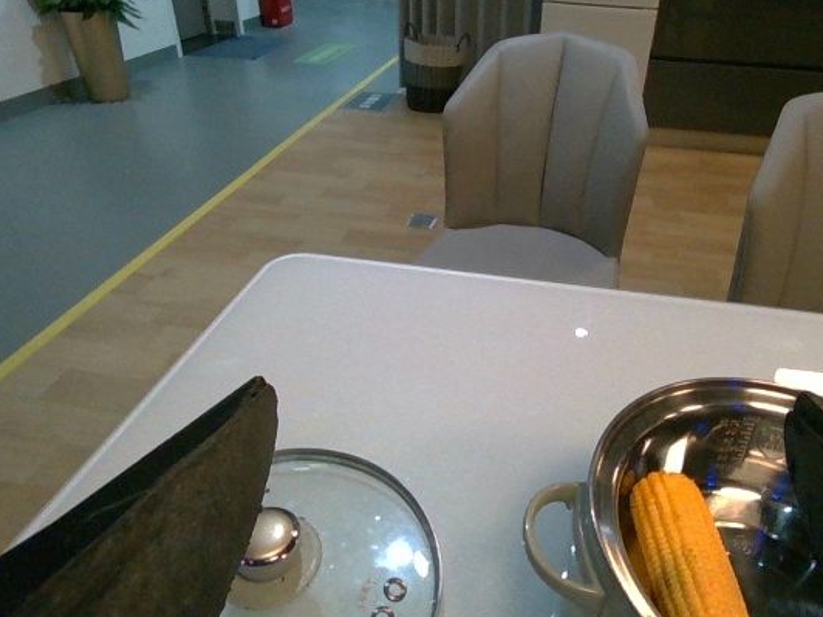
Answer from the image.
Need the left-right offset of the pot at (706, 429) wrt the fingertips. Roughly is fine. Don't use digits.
right: fifteen centimetres
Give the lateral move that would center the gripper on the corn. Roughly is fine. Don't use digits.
right: eleven centimetres
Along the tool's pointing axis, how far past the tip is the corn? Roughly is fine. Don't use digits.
twelve centimetres
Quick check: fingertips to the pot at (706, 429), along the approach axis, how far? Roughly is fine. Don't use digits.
twenty-four centimetres
